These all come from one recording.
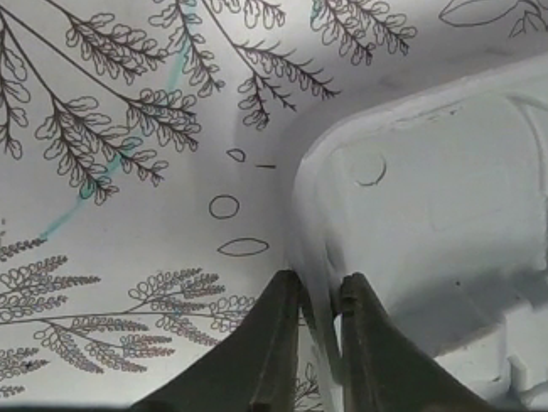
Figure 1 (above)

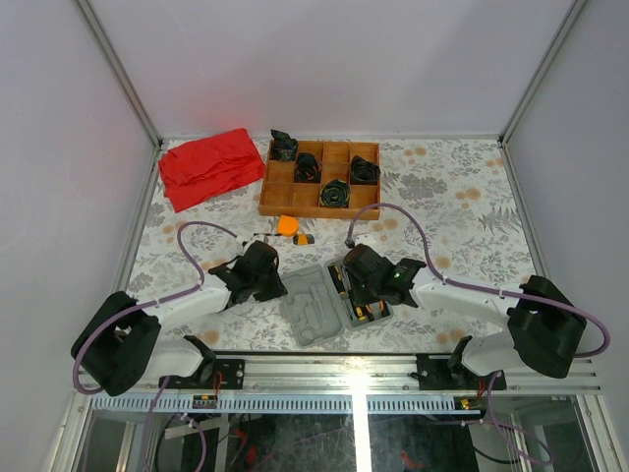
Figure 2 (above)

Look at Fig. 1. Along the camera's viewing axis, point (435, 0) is 5.4 in out.
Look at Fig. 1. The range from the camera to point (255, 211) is 5.6 in.
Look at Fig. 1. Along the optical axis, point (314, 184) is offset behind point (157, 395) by 1.9 in.
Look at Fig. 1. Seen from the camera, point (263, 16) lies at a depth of 5.0 in.
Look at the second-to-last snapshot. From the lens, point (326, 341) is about 5.7 in away.
